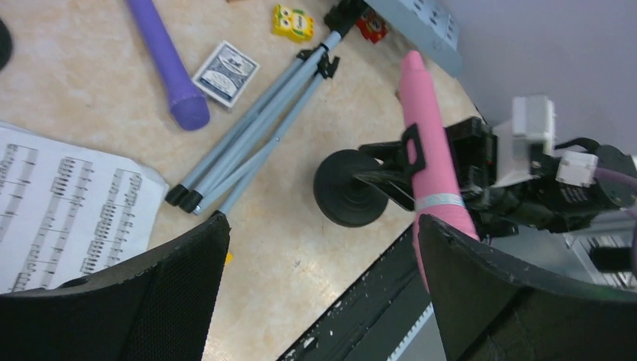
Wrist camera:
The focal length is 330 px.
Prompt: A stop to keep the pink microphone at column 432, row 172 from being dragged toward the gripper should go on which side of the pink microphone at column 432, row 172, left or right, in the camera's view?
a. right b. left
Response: b. left

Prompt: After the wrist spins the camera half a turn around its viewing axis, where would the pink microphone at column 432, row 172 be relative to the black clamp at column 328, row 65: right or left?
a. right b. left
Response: b. left

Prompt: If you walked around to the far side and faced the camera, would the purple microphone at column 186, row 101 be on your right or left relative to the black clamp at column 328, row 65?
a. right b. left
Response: a. right

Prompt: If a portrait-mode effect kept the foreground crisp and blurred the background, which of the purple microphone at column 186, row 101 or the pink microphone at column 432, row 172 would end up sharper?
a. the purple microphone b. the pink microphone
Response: b. the pink microphone

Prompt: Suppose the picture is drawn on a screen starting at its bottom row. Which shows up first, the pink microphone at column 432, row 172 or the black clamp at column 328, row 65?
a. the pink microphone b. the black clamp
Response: a. the pink microphone

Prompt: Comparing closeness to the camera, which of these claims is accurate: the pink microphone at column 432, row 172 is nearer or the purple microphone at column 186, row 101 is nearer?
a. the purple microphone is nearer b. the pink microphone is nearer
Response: b. the pink microphone is nearer

